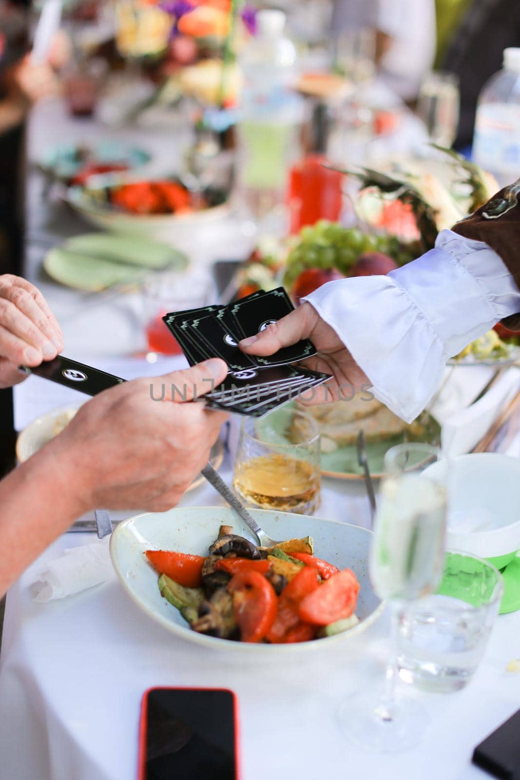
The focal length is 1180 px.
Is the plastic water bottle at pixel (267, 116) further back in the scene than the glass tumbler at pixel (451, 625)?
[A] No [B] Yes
[B] Yes
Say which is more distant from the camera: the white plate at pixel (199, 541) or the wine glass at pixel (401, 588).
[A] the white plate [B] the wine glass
[A] the white plate
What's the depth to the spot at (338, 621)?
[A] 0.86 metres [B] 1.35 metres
[A] 0.86 metres
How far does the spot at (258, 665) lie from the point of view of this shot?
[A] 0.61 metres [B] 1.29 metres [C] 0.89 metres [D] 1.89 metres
[C] 0.89 metres
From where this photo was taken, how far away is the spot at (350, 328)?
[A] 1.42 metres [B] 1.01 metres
[B] 1.01 metres
